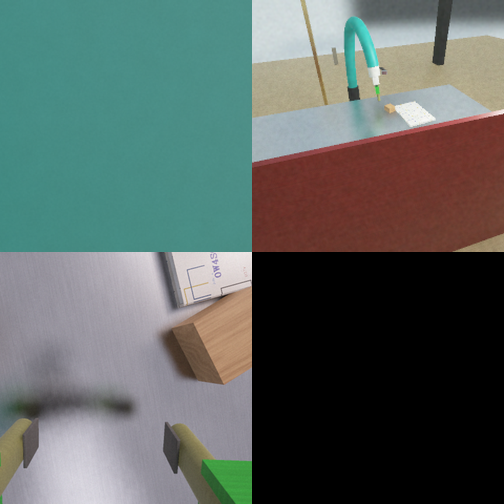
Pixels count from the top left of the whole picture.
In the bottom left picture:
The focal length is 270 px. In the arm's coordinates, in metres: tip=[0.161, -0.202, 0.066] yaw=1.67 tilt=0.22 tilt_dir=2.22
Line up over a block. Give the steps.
Block: at (225, 336)
Going straight down, the gripper lands at: (91, 419)
Error right in the picture ~ 0.080 m
Error up in the picture ~ 0.060 m
Picture right, in the arm's axes = (cos(yaw), sin(yaw)) = (cos(1.67), sin(1.67)) = (-0.099, 0.995)
Picture up, in the arm's axes = (-sin(yaw), cos(yaw)) = (-0.995, -0.099)
Move = error right * picture right + error up * picture up = 0.080 * (-0.099, 0.995) + 0.060 * (-0.995, -0.099) = (-0.068, 0.074) m
Target = tip + move = (0.161, -0.202) + (-0.068, 0.074) = (0.093, -0.128) m
Distance to move = sqrt((-0.068)**2 + 0.074**2) = 0.100 m
Lined up before moving (within 0.02 m)? 0.100 >= 0.02, so no
